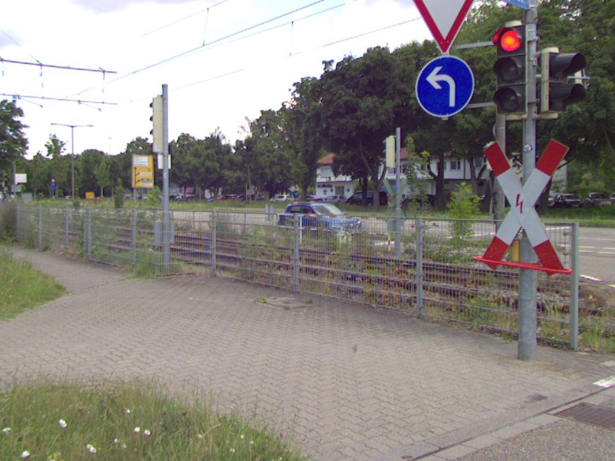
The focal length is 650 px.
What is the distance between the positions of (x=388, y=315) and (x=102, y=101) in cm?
2464

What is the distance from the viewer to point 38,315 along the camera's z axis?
8.06m

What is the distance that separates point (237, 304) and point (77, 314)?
7.57 ft

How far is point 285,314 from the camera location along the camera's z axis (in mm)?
8671

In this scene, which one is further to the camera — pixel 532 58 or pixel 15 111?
pixel 15 111

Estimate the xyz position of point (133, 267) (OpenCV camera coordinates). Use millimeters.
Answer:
(-3645, 740, 13303)

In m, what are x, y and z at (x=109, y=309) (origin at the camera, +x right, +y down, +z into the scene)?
(-2.70, 1.04, 8.63)

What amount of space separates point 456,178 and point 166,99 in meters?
71.6

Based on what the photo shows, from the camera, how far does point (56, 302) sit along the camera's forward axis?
8.98 metres

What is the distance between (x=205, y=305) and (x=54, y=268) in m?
5.99

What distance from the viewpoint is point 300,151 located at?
76.0 metres

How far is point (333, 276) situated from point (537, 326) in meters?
3.49

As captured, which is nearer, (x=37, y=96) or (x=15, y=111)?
(x=37, y=96)

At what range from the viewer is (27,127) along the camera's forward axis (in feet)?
238

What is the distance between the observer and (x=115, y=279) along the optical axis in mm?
11723

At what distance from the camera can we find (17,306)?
331 inches

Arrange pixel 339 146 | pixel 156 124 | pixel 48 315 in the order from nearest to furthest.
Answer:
pixel 48 315
pixel 156 124
pixel 339 146

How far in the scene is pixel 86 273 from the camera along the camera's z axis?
12.7 meters

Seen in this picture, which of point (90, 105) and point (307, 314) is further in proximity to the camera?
point (90, 105)

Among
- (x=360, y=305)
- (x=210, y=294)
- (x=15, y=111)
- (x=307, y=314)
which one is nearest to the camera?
(x=307, y=314)

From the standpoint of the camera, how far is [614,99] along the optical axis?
3880 cm

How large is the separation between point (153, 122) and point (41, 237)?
860 centimetres

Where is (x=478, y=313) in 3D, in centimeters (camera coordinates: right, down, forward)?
(214, 102, 884)
